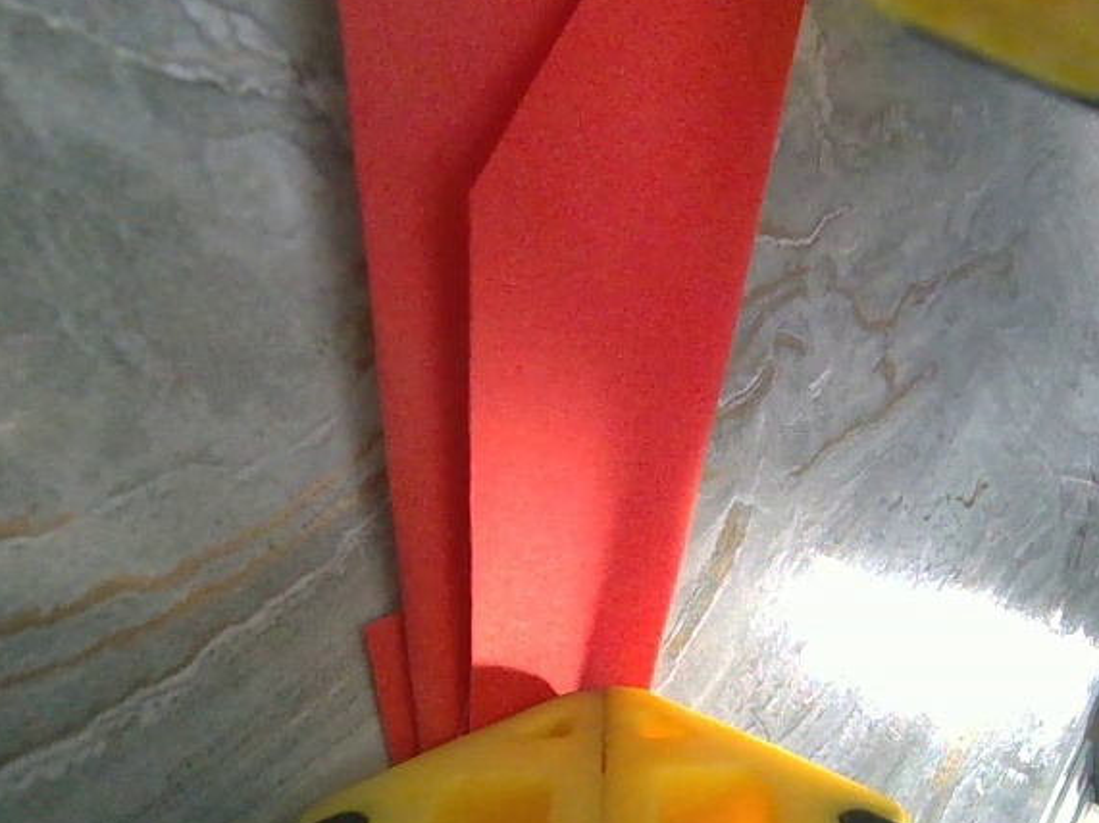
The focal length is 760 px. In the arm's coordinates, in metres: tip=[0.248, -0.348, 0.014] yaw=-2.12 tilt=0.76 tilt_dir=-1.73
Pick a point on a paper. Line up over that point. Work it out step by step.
Paper: pixel (578, 374)
Where the gripper would land: (584, 726)
Offset right in the picture ≈ -0.005 m
Offset up in the picture ≈ 0.045 m
Picture right, in the arm's axes = (cos(yaw), sin(yaw)) = (cos(-2.12), sin(-2.12)) = (-0.522, -0.853)
Picture up, in the arm's axes = (-sin(yaw), cos(yaw)) = (0.853, -0.522)
Move = offset right * picture right + offset up * picture up = -0.005 * (-0.522, -0.853) + 0.045 * (0.853, -0.522) = (0.041, -0.019) m
New position = tip + move = (0.248, -0.348) + (0.041, -0.019) = (0.289, -0.367) m
Distance to move = sqrt(0.041^2 + (-0.019)^2) = 0.045 m
Lined up to begin with (within 0.02 m)? 0.045 >= 0.02, so no
